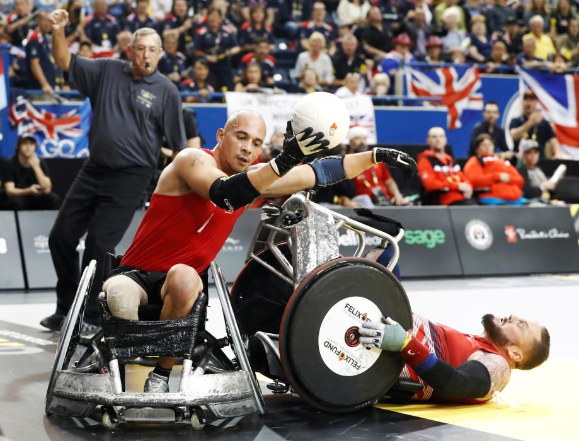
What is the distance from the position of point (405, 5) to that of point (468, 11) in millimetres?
1435

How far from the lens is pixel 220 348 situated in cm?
436

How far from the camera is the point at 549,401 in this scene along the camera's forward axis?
4.84 meters

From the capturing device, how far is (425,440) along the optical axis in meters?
3.95

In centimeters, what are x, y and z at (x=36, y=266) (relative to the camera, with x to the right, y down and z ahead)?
(-288, 52, 942)

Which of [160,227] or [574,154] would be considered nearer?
[160,227]

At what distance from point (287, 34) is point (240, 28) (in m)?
1.63

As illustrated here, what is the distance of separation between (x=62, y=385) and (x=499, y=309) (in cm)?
524

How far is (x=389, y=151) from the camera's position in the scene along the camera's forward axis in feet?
14.5

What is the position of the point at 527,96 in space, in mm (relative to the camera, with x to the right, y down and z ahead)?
(4435, -2306, 15391)

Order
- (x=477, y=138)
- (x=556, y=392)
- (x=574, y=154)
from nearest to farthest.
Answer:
(x=556, y=392) → (x=477, y=138) → (x=574, y=154)

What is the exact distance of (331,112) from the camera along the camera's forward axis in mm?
4145

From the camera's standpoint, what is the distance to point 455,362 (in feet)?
15.6

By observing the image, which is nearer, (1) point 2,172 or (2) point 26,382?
(2) point 26,382

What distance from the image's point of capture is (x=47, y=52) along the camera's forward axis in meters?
12.9

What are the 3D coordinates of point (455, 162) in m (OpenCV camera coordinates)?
(2.67, -0.93, 13.31)

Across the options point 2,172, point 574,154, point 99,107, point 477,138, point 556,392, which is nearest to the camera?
point 556,392

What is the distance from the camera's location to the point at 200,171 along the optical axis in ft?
13.8

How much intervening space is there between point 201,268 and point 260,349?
1.92 feet

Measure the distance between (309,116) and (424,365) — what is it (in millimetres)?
1439

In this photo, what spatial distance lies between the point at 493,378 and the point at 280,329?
1254 mm

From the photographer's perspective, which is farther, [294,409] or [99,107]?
[99,107]

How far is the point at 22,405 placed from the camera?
14.8ft
